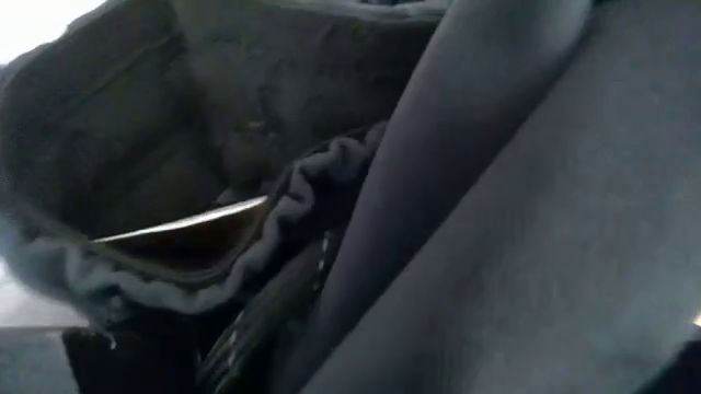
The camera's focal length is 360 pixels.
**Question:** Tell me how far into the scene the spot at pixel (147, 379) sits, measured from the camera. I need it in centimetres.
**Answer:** It's 5.3 cm away.

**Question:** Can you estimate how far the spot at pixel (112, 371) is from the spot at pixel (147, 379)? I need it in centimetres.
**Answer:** Looks like 0.8 cm.

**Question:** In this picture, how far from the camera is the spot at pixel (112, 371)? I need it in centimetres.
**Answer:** Close to 4.6 cm.

